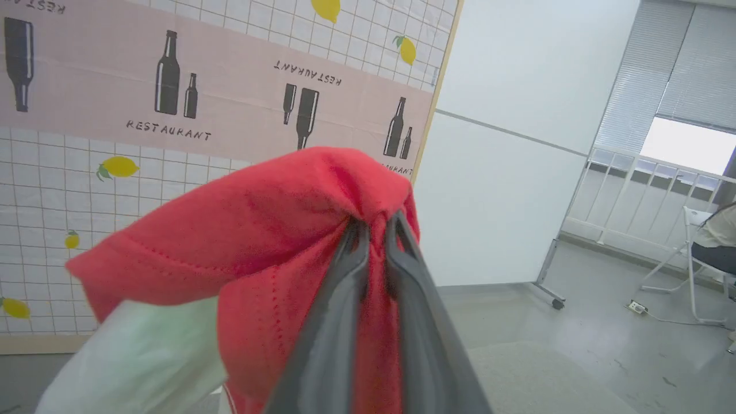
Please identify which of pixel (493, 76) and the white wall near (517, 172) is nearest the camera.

Pixel (493, 76).

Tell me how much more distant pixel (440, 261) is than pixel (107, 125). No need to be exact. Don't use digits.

Seventy-three centimetres.

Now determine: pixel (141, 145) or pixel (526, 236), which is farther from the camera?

Pixel (526, 236).

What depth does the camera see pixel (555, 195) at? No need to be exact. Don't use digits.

One hundred forty-six centimetres.

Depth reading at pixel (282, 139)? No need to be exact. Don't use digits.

Seventy-six centimetres.

